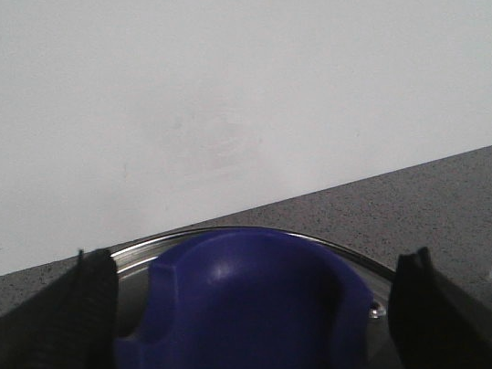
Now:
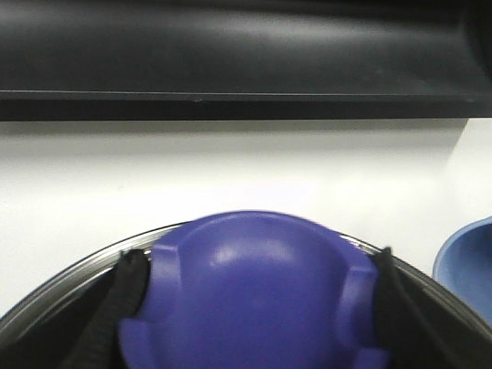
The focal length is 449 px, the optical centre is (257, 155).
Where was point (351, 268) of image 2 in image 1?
moved
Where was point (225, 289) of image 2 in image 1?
moved
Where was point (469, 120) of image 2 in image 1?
out of view
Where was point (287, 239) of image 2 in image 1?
moved
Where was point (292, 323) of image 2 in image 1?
moved
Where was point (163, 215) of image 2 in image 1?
out of view
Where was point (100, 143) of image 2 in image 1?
out of view
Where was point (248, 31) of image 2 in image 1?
out of view
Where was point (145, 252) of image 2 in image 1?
on the gripper
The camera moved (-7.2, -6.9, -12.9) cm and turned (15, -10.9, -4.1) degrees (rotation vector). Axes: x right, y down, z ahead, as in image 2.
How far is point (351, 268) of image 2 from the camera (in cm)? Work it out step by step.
Match in image 1: it moved, so can't triangulate
Depth ≈ 10.8 cm
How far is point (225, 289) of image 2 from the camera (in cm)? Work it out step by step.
Match in image 1: it moved, so can't triangulate
Depth ≈ 11.2 cm
